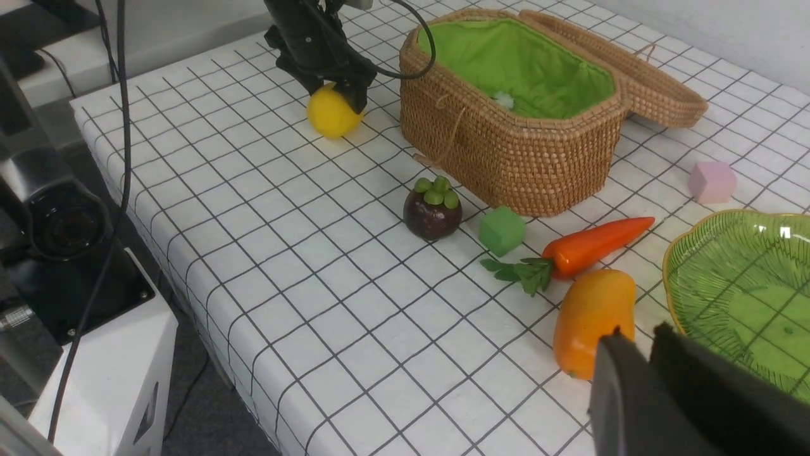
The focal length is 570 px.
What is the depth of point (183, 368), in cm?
141.8
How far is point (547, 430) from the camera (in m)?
0.479
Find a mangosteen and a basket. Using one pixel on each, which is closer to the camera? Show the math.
Mangosteen: at (431, 213), depth ≈ 59.7 cm
Basket: at (662, 99), depth ≈ 66.6 cm
Compare the depths: 59.7 < 66.6
Closer to the camera: mangosteen
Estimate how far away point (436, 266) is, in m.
0.604
